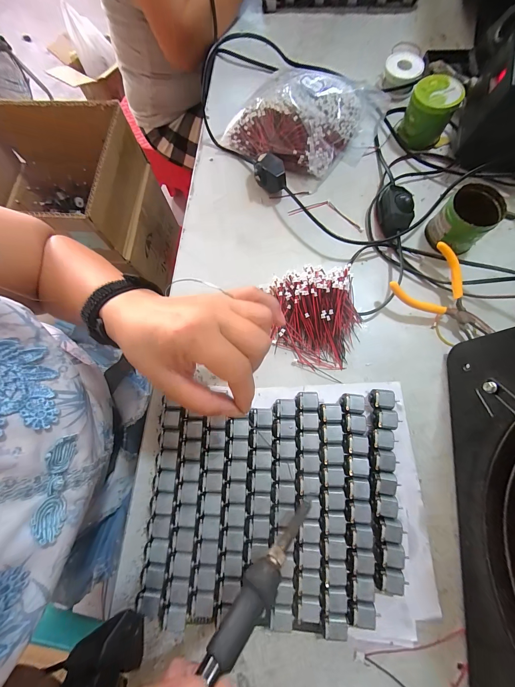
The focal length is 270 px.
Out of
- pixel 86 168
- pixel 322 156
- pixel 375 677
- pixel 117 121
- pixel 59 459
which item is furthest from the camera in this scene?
pixel 86 168

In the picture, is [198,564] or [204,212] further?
[204,212]

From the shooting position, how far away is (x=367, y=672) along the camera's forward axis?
0.751 feet

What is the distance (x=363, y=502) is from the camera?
25.2 cm

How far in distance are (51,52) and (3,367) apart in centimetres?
236.2

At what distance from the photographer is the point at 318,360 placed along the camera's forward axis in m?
0.300

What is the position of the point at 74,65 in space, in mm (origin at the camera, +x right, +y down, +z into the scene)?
(-896, -1359, 1311)

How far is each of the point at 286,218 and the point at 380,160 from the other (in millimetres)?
154

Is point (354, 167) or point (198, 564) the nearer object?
point (198, 564)

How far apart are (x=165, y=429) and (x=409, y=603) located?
0.275m

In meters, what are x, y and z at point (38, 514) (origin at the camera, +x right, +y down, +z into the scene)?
(-0.148, 0.116, 0.181)

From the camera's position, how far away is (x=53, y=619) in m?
0.325

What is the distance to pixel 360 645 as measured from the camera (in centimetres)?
23.5

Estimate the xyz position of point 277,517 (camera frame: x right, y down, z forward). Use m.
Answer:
(0.018, 0.161, 0.248)

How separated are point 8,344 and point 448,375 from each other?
1.267ft

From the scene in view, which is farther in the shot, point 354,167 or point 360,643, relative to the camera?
point 354,167

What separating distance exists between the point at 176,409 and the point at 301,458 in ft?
0.452

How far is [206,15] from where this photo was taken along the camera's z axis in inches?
17.34

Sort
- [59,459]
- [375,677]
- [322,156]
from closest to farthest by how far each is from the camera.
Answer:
[59,459], [375,677], [322,156]

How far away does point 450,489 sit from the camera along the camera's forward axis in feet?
0.870

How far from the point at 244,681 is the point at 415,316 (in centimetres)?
38.8

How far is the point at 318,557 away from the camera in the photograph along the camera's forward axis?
0.791 feet

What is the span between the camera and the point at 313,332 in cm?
29.9
